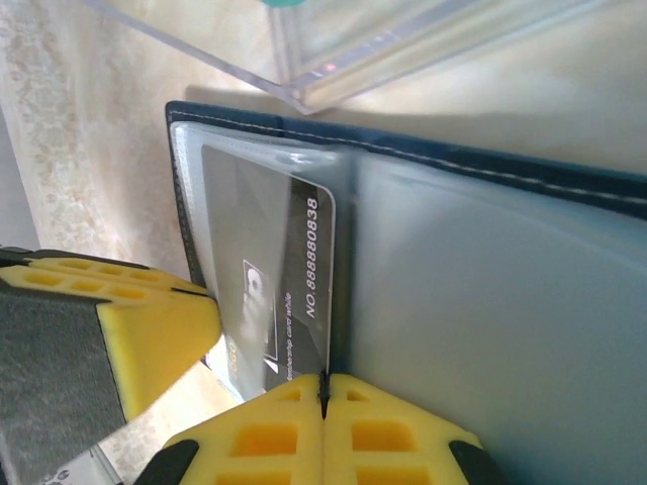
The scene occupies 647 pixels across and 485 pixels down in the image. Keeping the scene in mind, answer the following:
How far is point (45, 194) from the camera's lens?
1.265 feet

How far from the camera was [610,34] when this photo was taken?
0.049 m

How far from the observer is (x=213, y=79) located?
0.118 meters

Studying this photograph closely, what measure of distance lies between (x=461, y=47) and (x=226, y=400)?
155 mm

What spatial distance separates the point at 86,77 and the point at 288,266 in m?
0.190

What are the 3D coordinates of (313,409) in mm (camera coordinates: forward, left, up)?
(73, 2, -30)

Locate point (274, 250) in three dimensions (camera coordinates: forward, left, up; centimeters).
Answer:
(9.7, 1.2, -0.1)

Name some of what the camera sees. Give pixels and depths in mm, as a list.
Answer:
- dark credit card (303, 273): 90 mm

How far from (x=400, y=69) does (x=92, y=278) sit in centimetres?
11.1

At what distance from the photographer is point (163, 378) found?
116 mm

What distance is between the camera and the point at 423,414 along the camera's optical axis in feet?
0.234

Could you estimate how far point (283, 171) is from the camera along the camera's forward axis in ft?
0.287

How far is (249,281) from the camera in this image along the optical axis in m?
0.111

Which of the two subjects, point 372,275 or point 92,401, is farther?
point 92,401

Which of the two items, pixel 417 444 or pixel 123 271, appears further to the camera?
pixel 123 271

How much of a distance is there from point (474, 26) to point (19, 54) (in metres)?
0.397

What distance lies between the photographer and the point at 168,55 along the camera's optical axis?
0.136m

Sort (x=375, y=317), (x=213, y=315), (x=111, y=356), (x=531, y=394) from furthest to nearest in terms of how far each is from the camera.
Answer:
(x=213, y=315), (x=111, y=356), (x=375, y=317), (x=531, y=394)
